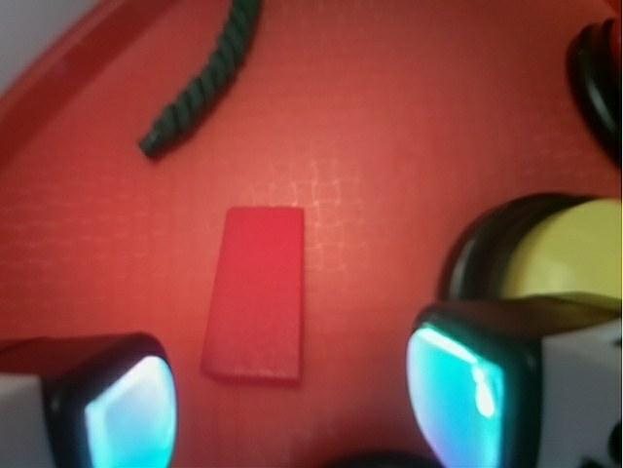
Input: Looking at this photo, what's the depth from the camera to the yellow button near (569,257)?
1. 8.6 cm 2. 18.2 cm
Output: 1. 8.6 cm
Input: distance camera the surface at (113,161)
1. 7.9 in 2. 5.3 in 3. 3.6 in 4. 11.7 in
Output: 2. 5.3 in
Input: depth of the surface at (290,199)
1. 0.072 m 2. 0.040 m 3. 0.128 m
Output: 3. 0.128 m
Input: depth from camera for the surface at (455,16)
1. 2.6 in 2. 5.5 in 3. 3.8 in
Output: 2. 5.5 in
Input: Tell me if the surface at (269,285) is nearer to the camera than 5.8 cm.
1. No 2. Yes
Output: 1. No
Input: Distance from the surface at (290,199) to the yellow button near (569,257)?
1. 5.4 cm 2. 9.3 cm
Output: 2. 9.3 cm
